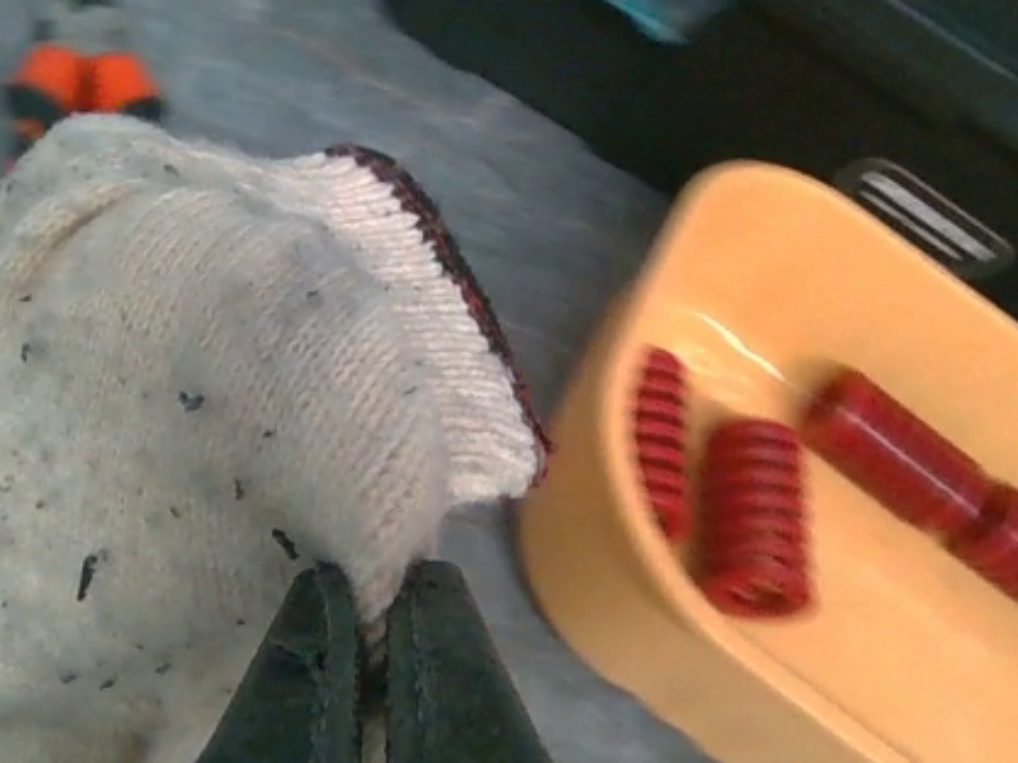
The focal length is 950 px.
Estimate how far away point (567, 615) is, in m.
0.242
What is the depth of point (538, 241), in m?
0.331
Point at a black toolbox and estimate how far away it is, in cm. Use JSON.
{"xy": [939, 52], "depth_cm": 28.4}
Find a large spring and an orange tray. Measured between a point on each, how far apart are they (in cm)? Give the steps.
Large spring: at (754, 555), depth: about 26.3 cm
Orange tray: at (948, 739), depth: about 28.4 cm
Gap in the image plane: about 9.2 cm
Depth gap = 28.4 - 26.3 = 2.1 cm
Distance = sqrt(gap in the image plane^2 + depth gap^2) = sqrt(9.2^2 + 2.1^2) = 9.4 cm
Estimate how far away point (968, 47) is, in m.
0.282
